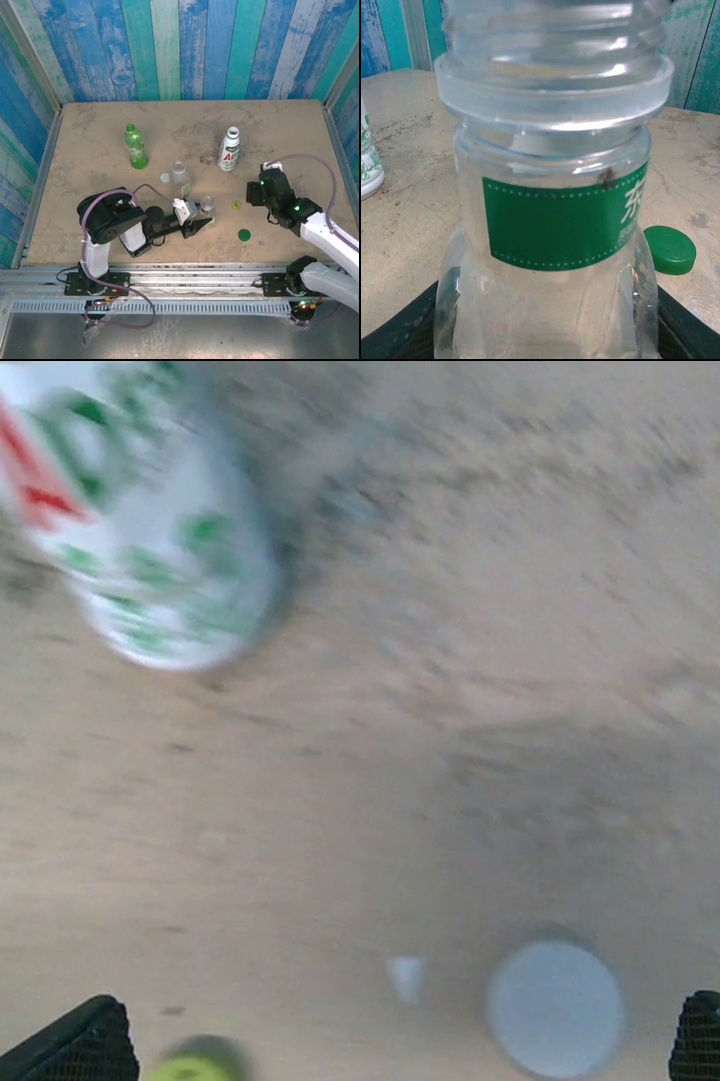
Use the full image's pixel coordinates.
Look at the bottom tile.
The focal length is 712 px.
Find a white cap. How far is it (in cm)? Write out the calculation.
Position in the image: (556, 1010)
Edge pixels: (505, 959), (606, 1059)
Size in pixels = sqrt((606 - 505)**2 + (1059 - 959)**2) = 142 px
Actual size ~ 3.9 cm
Distance from the camera = focal length * actual size / size in pixels = 712 * 3.9 / 142 = 19.6 cm
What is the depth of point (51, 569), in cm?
27.2
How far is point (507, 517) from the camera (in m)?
0.270
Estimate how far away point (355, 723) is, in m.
0.242
